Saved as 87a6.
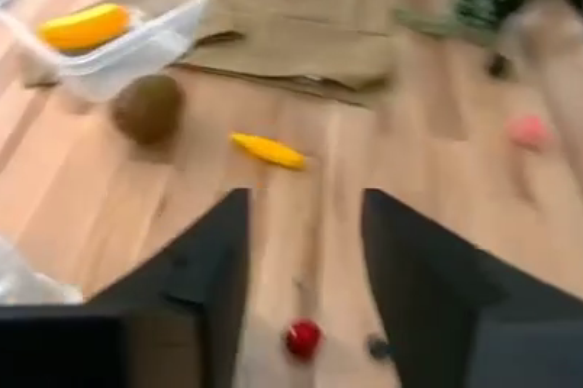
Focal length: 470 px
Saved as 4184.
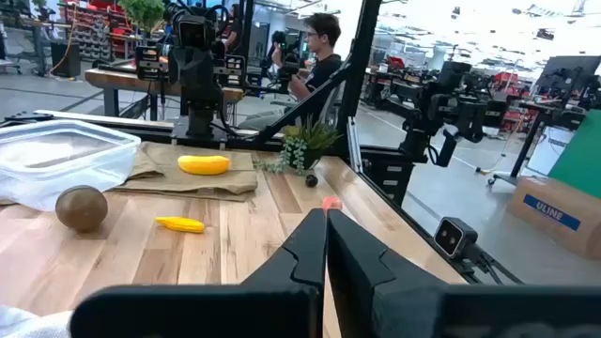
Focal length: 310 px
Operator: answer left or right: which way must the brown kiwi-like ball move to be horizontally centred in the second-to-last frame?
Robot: right
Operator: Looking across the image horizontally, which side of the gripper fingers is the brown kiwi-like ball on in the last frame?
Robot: left
